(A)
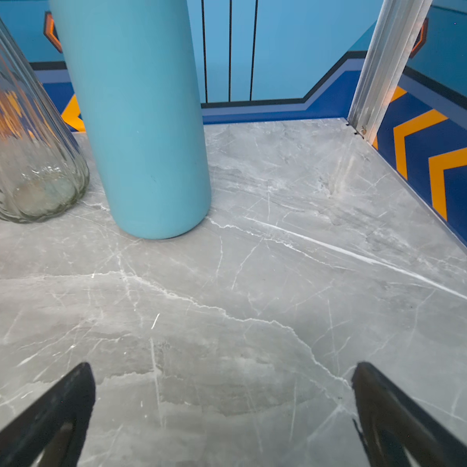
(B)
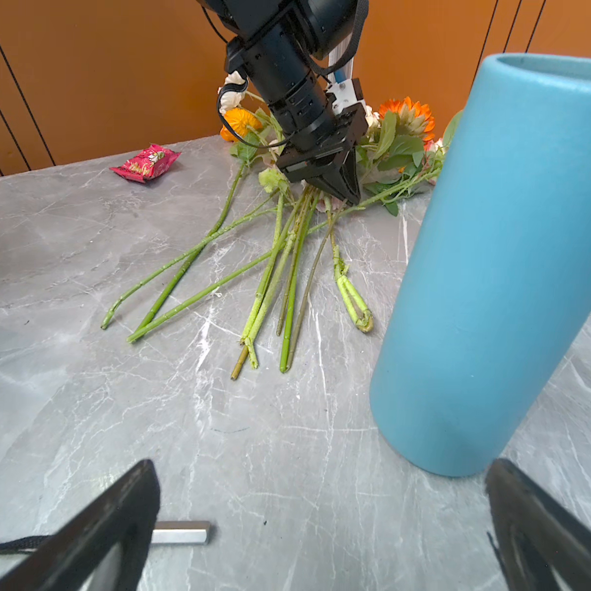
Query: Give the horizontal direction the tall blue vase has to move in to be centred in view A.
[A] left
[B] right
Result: B
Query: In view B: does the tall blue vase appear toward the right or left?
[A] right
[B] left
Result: A
